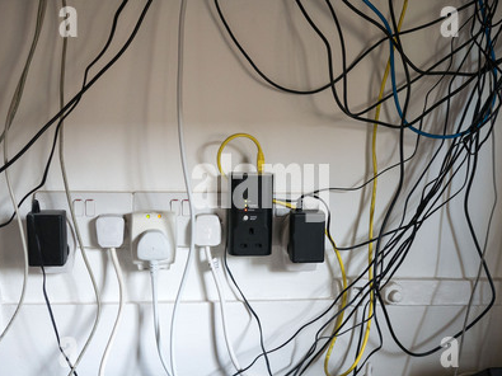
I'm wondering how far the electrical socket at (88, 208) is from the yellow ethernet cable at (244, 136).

0.254 metres

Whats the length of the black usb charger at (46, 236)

0.094 metres

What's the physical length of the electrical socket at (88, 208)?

0.135 metres

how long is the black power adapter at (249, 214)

0.118 metres

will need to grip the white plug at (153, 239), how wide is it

0.064 metres

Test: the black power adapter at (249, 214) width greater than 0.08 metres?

No

